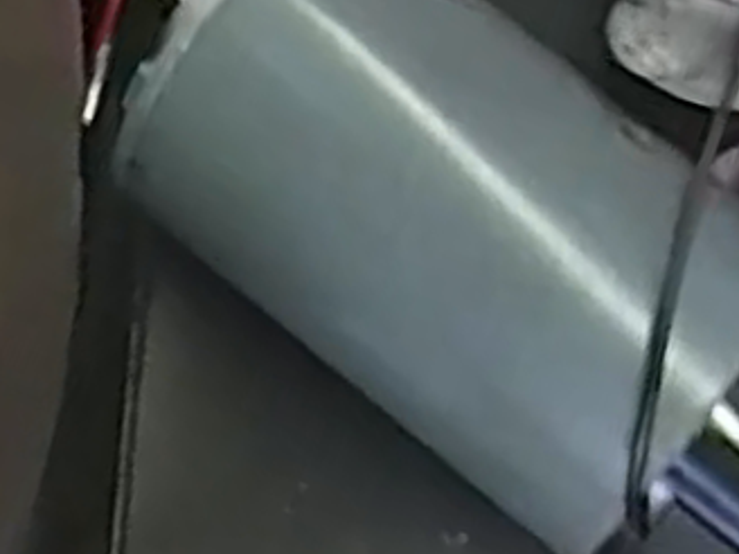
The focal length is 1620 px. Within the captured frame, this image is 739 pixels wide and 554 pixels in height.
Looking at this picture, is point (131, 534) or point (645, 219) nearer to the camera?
point (645, 219)

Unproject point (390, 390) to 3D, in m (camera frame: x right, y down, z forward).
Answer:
(0.005, 0.023, 0.335)

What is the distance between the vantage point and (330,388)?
0.371 metres

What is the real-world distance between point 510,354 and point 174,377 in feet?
0.299

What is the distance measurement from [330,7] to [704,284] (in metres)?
0.095

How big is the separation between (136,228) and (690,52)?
0.137 metres

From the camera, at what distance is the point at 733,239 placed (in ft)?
1.029

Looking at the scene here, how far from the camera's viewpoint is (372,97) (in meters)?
0.319

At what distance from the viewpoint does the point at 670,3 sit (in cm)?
30.2

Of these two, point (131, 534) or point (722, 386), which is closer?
point (722, 386)

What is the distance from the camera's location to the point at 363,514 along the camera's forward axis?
1.211ft

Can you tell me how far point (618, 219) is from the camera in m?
0.313

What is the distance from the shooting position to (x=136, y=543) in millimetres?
374

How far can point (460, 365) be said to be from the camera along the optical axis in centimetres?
32.5

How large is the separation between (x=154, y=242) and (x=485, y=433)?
0.308 ft

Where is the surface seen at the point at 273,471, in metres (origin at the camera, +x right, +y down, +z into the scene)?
(-0.021, 0.044, 0.371)

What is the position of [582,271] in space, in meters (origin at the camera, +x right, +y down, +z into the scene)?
(0.041, -0.001, 0.309)

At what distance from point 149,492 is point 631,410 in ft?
0.397

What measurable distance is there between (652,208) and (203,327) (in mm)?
113

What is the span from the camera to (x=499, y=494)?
1.084 feet
